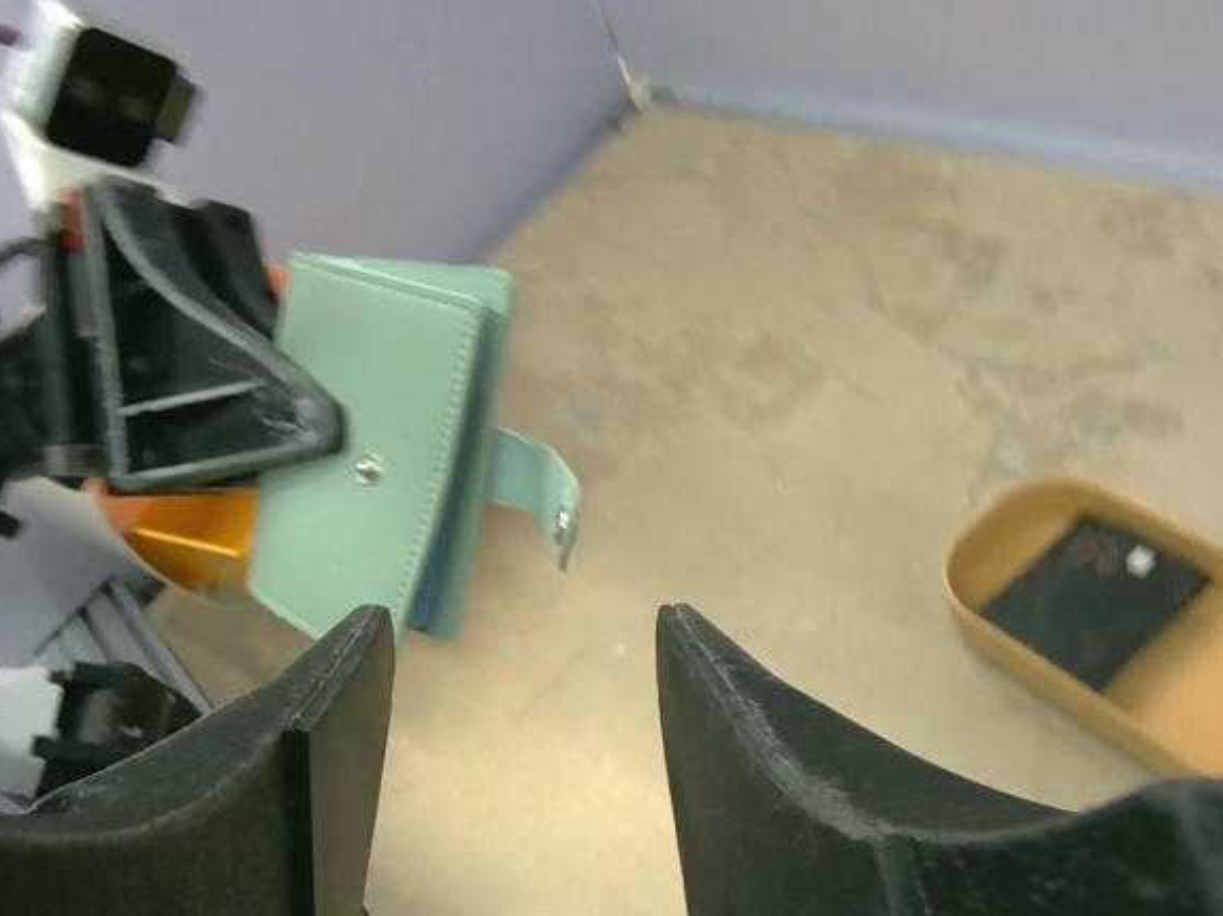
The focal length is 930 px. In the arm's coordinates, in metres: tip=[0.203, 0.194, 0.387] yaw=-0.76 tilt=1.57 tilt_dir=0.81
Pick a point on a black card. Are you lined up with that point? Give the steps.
Black card: at (1096, 597)
Going straight down, the gripper lands: below the picture
Error right in the picture ≈ 0.149 m
Error up in the picture ≈ 0.177 m
Picture right, in the arm's axes = (cos(yaw), sin(yaw)) = (cos(-0.76), sin(-0.76)) = (0.725, -0.689)
Picture up, in the arm's axes = (-sin(yaw), cos(yaw)) = (0.689, 0.725)
Move = error right × picture right + error up × picture up = 0.149 × (0.725, -0.689) + 0.177 × (0.689, 0.725) = (0.230, 0.026) m
New position = tip + move = (0.203, 0.194) + (0.230, 0.026) = (0.433, 0.220) m
Length of the move = √(0.230² + 0.026²) = 0.231 m
Lined up (within 0.02 m)? 0.231 ≥ 0.02, so no
